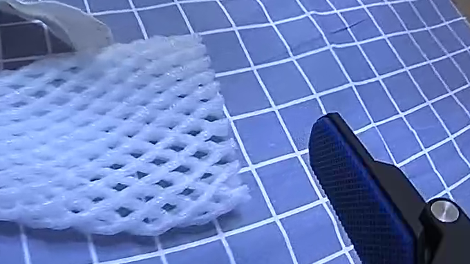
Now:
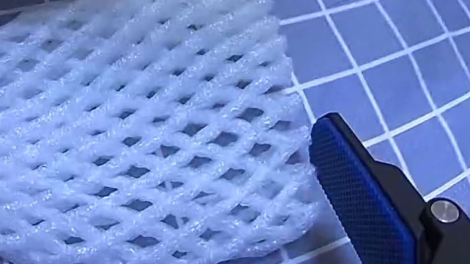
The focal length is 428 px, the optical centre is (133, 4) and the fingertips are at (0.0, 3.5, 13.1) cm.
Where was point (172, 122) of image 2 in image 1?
[140, 135]
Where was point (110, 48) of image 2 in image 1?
[98, 86]
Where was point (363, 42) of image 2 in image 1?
[281, 89]
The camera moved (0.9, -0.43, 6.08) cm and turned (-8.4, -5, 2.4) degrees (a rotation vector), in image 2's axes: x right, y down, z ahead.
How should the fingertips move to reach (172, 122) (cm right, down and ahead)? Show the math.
Same point in image 1: (140, 135)
Lens distortion: too large to triangulate
Depth by eye ≈ 12.2 cm
Right of the camera ≈ 1.2 cm
Down from the camera ≈ 3.5 cm
From the fingertips = (right, down, depth) - fingertips = (1.2, 3.5, 12.2) - (0.0, 3.5, 13.1) = (1.2, 0.0, -0.9) cm
Between the fingers? yes
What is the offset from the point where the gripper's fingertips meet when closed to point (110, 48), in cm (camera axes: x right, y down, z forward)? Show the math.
Same point in image 1: (98, 86)
Lens distortion: small
With the camera's turn undone = (98, 86) rotated by (8.4, 5, -2.4) degrees = (138, 23)
Parallax in x = 138 - 110 = 28 px
Pixels from centre = 138 - 133 = 5 px
Depth = (focal length * move right - pixels from centre * move ahead) / parallax = (428 * 0.9 - 5 * 6.08) / 28 = (385.2 - 30.4) / 28 = 354.8 / 28 = 12.7 cm
Right of the camera = (x - centre x) * depth / focal length = (110 - 133) * 12.7 / 428 = -0.7 cm
Down from the camera = (y - centre y) * depth / focal length = (48 - 4) * 12.7 / 428 = 1.3 cm
From the fingertips = (right, down, depth) - fingertips = (-0.7, 1.3, 12.7) - (0.0, 3.5, 13.1) = (-0.7, -2.2, -0.4) cm
Between the fingers? no
